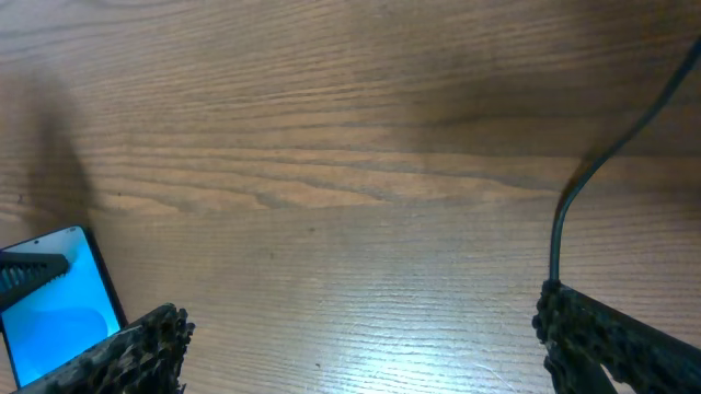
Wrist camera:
[request] Could you tell me how far to the left or right the phone is from the fingers? Reply in plain English.
[reply] Lining my fingers up with the phone takes a sideways move of 23.4 cm left.
[request] how far forward along the gripper's pointing direction is the phone relative to the finger tips
Reply in plain English.
[reply] The fingertips would come level with the phone after a forward move of 15.3 cm.
